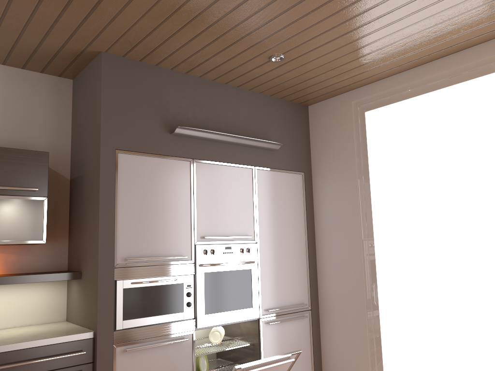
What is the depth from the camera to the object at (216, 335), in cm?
343.8
